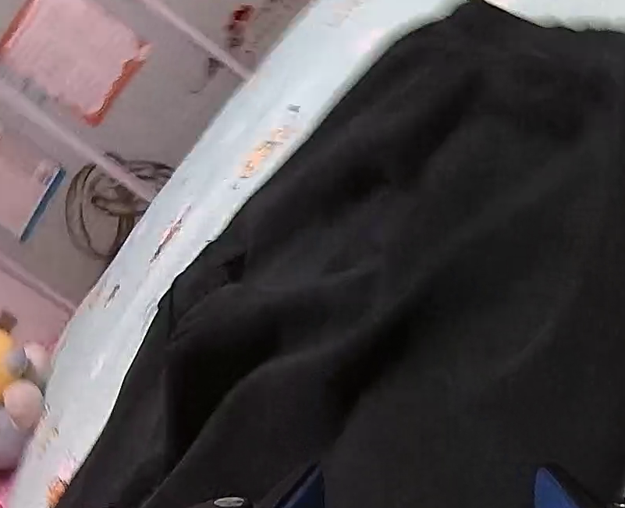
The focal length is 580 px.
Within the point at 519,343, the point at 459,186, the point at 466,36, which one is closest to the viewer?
the point at 519,343

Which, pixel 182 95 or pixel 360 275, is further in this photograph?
pixel 182 95

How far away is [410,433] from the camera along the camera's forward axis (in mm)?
204

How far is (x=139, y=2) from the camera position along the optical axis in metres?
2.205

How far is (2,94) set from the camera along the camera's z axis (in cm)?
227.1

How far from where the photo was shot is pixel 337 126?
46.5 cm

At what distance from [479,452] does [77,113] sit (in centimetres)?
254.8

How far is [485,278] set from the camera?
21.5 cm

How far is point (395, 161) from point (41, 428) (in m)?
1.243

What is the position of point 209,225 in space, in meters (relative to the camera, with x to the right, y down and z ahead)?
(-0.140, -0.041, 0.783)

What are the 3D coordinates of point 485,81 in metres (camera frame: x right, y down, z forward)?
(0.087, -0.093, 0.291)

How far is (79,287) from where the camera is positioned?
2.670 metres

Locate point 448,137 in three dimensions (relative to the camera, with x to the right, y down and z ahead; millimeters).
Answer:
(71, -63, 304)

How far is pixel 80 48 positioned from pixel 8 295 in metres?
1.126

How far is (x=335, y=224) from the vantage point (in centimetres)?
37.7

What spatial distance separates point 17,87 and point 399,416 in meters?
2.595

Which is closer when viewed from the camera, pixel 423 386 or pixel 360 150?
pixel 423 386

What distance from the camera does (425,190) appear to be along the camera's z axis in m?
0.283

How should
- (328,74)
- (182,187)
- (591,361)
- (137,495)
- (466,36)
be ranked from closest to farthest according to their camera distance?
(591,361)
(466,36)
(137,495)
(328,74)
(182,187)

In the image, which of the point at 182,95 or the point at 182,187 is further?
the point at 182,95

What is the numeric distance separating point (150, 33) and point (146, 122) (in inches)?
15.29

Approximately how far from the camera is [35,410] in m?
1.397

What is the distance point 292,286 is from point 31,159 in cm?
248.7
